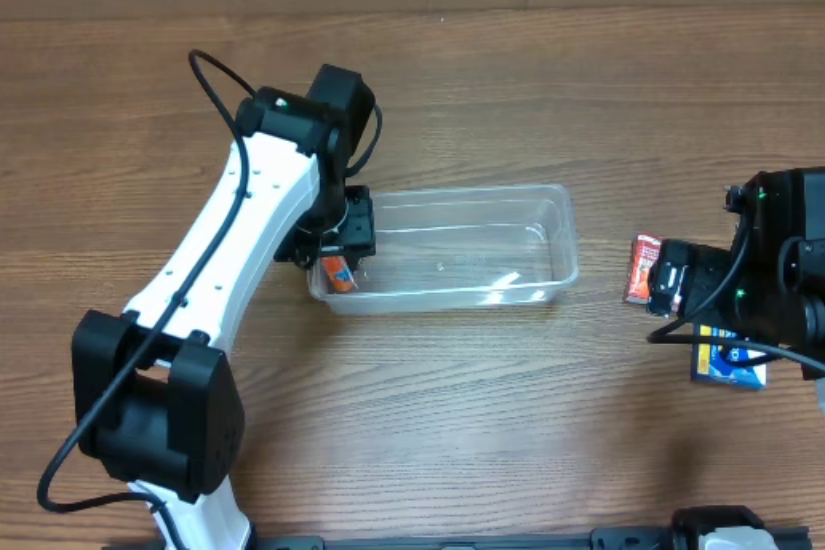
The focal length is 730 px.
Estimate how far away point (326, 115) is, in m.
0.558
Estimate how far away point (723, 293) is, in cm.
59.2
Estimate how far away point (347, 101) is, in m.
0.638
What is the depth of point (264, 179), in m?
0.520
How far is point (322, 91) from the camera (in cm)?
63.9
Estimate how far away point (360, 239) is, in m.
0.721
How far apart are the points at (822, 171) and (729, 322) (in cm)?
15.8
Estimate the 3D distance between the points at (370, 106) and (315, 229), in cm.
12.6
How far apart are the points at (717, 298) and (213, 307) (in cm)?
40.2
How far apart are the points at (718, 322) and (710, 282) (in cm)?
3.4
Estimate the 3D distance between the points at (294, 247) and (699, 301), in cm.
37.5
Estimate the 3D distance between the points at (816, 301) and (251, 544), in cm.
53.3
